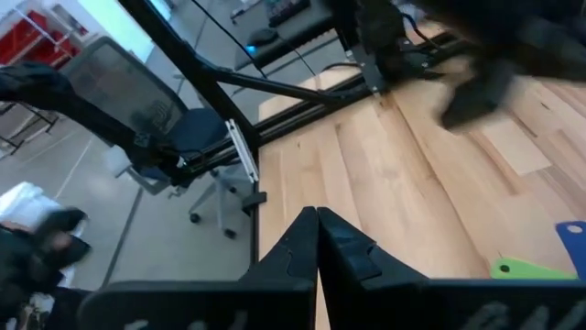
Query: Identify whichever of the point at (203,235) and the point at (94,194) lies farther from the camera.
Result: point at (94,194)
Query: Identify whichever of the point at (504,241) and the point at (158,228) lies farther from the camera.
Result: point at (158,228)
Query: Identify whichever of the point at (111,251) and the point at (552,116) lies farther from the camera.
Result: point at (111,251)
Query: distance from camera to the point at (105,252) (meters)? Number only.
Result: 2.32
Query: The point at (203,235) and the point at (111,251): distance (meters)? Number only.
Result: 0.96
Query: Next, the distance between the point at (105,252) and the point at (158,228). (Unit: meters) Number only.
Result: 0.56
